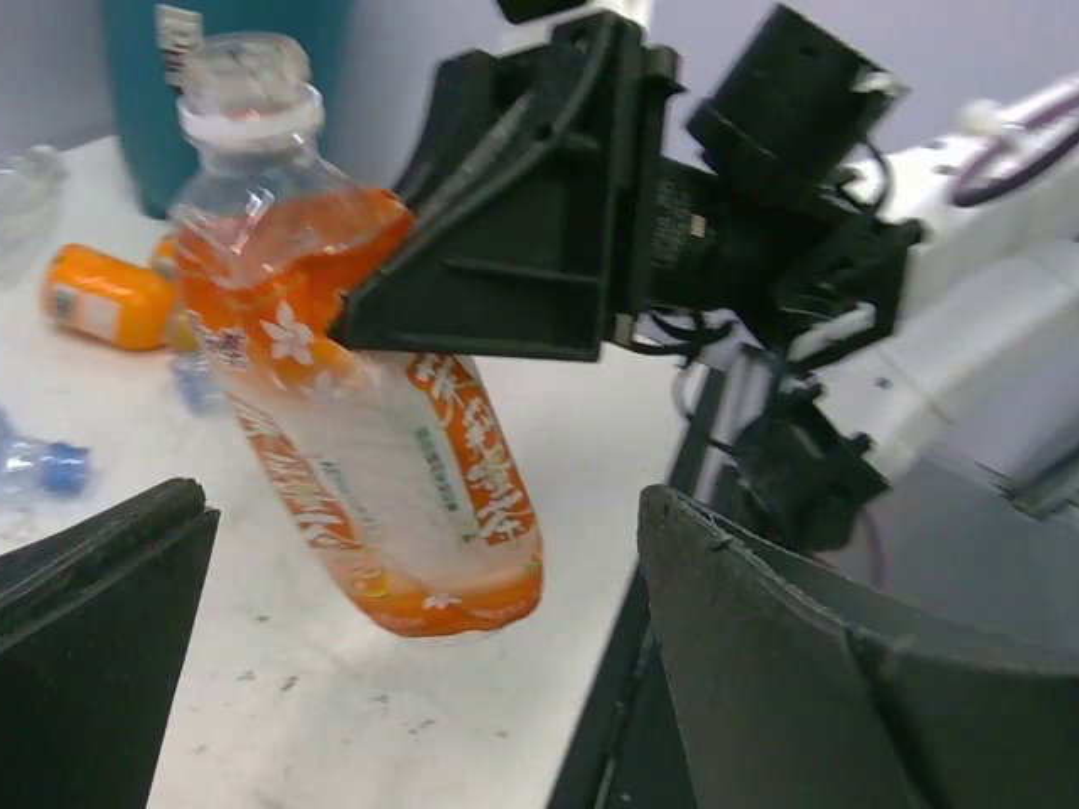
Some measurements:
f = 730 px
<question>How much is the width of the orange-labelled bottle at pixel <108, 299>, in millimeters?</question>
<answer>61 mm</answer>
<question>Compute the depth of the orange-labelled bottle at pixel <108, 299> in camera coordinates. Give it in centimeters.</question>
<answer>I'd estimate 54.3 cm.</answer>
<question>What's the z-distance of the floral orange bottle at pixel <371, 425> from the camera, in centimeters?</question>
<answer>Estimated at 19.7 cm.</answer>
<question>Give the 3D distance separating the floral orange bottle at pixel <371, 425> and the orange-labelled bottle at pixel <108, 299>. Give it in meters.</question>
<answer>Around 0.425 m.</answer>
